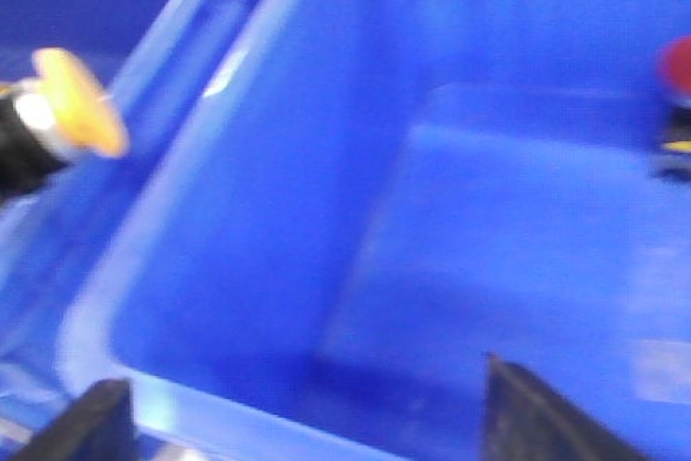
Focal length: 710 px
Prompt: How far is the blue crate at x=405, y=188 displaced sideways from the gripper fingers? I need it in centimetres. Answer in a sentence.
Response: Relative to the jaws, the side-to-side position of the blue crate at x=405, y=188 is 6.4 centimetres to the right.

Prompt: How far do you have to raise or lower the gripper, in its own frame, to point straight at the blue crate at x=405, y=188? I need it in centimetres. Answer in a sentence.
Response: In the end effector's frame, the vertical correction needed to align with the blue crate at x=405, y=188 is 5.9 centimetres down.

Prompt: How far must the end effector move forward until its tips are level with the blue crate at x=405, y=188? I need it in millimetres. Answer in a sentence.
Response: The along-axis distance from the fingertips to the blue crate at x=405, y=188 works out to 322 millimetres.

